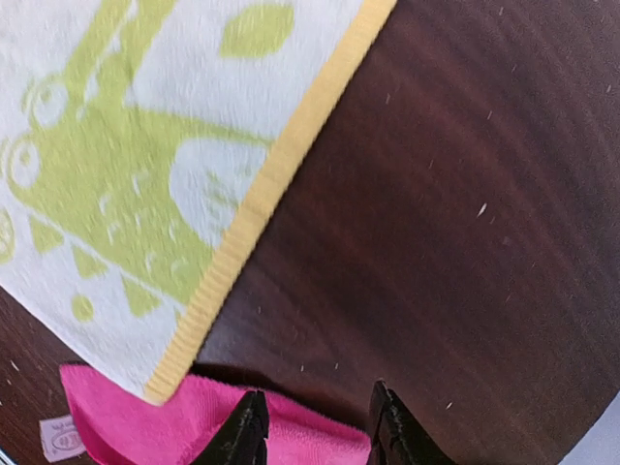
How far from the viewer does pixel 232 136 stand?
5.36 inches

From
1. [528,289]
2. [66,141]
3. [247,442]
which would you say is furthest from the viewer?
[528,289]

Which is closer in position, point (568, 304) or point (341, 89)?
point (341, 89)

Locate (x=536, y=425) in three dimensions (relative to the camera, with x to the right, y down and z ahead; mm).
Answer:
(162, 143, 172)

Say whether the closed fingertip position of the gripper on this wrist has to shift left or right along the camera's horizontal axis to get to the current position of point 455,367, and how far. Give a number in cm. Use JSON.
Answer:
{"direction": "right", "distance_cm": 7.6}

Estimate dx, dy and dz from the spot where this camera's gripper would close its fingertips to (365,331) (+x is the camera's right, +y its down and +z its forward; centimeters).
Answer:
(2.3, -0.6, 5.9)

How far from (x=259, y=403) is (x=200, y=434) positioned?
0.097 m

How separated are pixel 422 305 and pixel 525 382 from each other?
0.339ft

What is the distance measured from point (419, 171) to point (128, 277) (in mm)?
146

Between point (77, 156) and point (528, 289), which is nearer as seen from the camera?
point (77, 156)

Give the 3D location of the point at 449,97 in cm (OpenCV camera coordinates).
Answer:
(6.6, -6.5, 14.3)

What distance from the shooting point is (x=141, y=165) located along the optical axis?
133 mm

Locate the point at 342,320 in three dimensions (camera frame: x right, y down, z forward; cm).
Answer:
(1.3, 4.2, 15.0)

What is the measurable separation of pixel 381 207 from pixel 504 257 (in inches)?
2.95

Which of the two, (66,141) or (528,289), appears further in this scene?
(528,289)

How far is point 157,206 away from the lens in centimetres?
13.6

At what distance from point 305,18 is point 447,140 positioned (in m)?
0.089

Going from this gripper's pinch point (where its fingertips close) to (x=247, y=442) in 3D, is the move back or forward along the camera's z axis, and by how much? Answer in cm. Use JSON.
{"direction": "back", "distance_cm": 2.7}

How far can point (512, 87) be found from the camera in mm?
145

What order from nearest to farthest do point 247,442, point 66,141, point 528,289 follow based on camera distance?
point 247,442, point 66,141, point 528,289

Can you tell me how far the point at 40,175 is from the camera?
0.129m

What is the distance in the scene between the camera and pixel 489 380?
16.2cm

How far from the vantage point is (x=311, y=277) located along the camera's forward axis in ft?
0.481

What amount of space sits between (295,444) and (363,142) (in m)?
0.148

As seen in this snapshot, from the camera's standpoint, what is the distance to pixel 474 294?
6.08 inches

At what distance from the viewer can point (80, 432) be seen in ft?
0.452

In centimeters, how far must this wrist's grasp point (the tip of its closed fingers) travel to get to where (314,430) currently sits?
7.1
